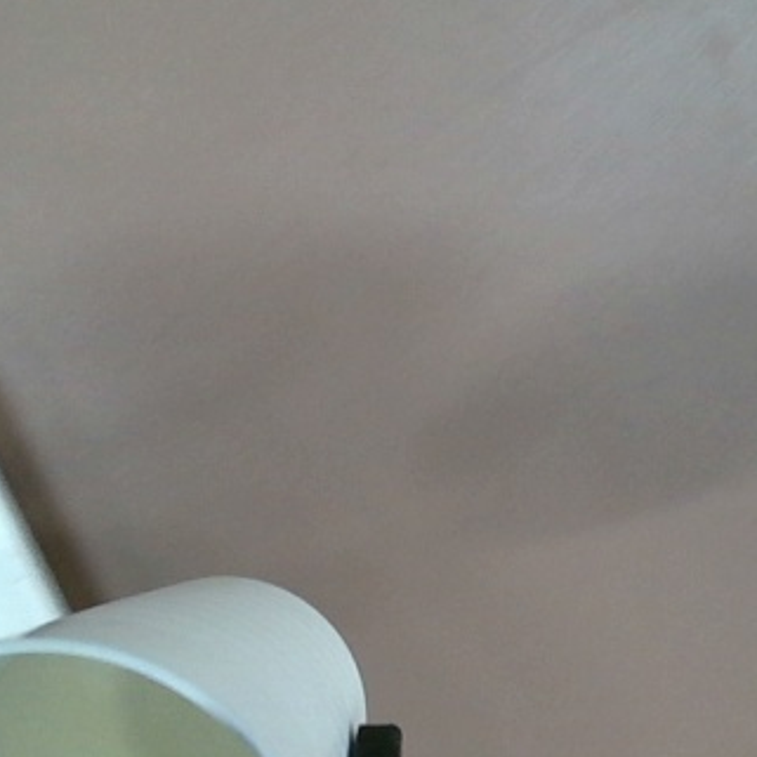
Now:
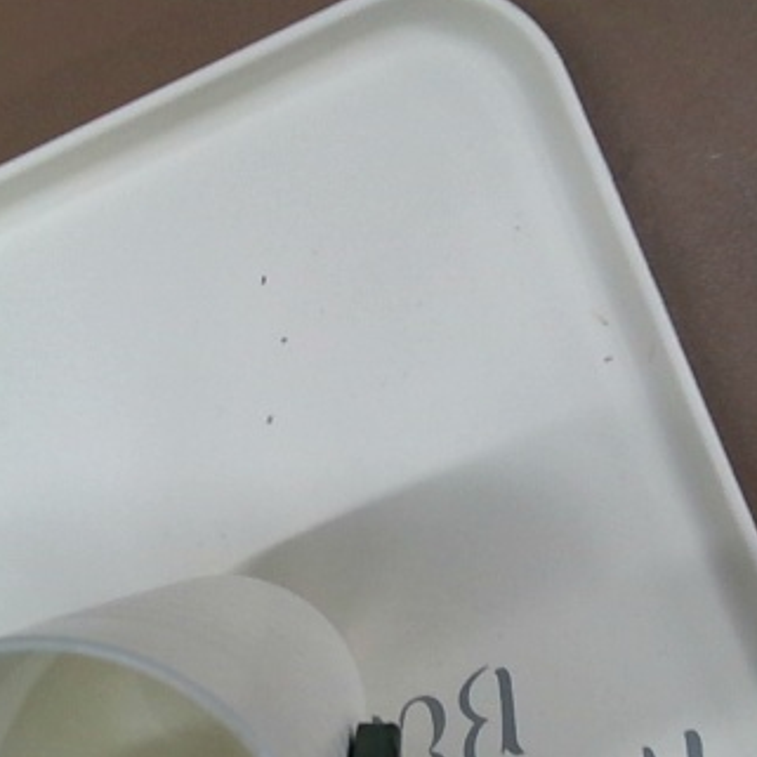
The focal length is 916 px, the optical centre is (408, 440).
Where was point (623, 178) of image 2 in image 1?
[11, 468]
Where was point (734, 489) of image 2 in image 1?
hidden
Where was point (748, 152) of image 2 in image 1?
[90, 456]
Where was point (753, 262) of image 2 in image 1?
[97, 526]
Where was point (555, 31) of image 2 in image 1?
out of view
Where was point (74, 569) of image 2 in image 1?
out of view
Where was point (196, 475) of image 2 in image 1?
out of view
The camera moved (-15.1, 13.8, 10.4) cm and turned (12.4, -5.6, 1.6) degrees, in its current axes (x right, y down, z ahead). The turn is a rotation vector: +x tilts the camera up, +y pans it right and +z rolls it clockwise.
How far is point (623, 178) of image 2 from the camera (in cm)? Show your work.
In image 1: (11, 468)
Lens distortion: small
Without the rotation = (11, 468) rotated by (-12.4, 5.6, -1.6) degrees = (107, 676)
Parallax in x = 107 - 623 = -516 px
Pixels from centre = 107 - 408 = -301 px
Depth = (focal length * move right - pixels from centre * move ahead) / parallax = (916 * (-15.1) - (-301) * 10.4) / (-516) = (-13831.6 - (-3130.4)) / (-516) = -10701.2 / (-516) = 20.7 cm
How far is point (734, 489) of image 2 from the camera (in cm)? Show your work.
In image 1: hidden, so can't triangulate
Estimated depth ~ 19.6 cm
